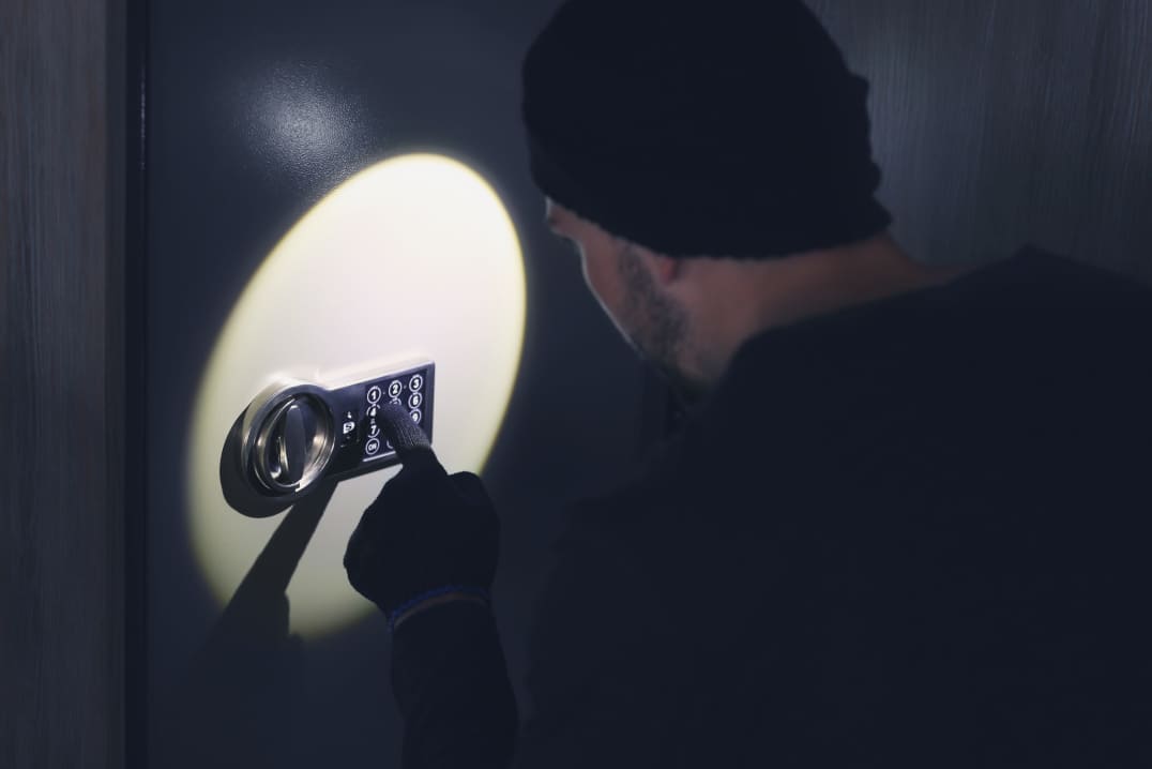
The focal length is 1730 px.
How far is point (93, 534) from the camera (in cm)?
120.8
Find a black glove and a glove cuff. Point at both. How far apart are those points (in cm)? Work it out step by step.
Black glove: at (423, 528), depth ≈ 133.3 cm
Glove cuff: at (434, 594), depth ≈ 131.7 cm
Offset in the image plane ≈ 5.0 cm
Depth offset = 133.3 − 131.7 = 1.6 cm
Total distance = √(offset in the image plane² + depth offset²) = √(5.0² + 1.6²) = 5.2 cm
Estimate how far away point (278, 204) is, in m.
1.27
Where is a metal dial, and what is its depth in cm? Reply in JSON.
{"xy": [292, 443], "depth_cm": 130.4}
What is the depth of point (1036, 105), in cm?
144.1
